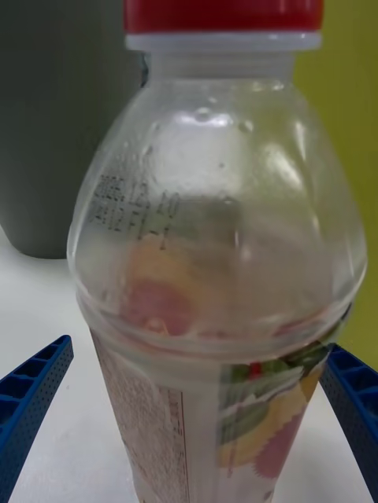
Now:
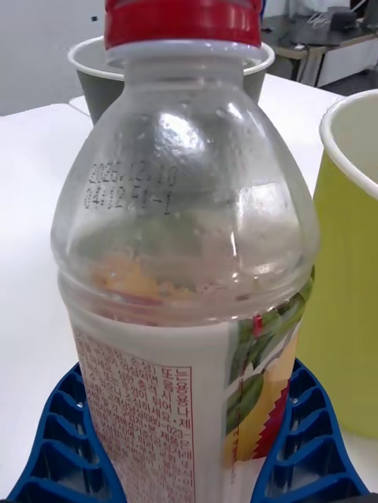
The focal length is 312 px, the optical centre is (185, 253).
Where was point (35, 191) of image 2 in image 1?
out of view
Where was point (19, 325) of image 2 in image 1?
out of view
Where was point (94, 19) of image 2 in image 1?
out of view
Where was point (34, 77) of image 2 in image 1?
out of view
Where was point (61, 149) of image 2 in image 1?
out of view
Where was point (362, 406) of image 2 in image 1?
out of view
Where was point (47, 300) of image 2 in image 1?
out of view
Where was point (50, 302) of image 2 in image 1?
out of view
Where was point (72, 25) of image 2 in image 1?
out of view
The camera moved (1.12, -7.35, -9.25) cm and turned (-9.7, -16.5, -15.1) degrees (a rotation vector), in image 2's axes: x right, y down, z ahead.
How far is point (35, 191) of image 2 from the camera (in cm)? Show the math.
Same point in image 1: out of view, so can't triangulate
Depth by eye ~ 54.3 cm
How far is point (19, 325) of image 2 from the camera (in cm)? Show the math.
Same point in image 1: out of view, so can't triangulate
Depth by eye ~ 34.0 cm
